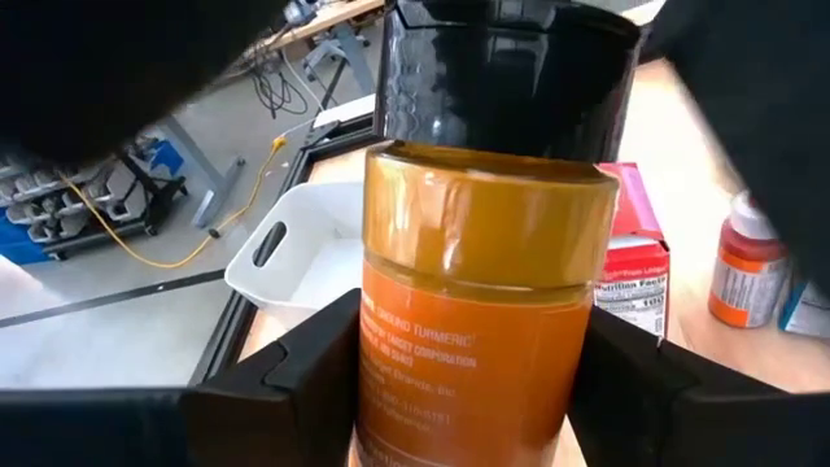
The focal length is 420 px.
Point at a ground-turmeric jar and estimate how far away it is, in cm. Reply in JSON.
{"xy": [488, 208], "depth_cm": 6.2}
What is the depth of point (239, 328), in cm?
43.1
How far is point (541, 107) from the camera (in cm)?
6.2
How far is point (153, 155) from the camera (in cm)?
294.0
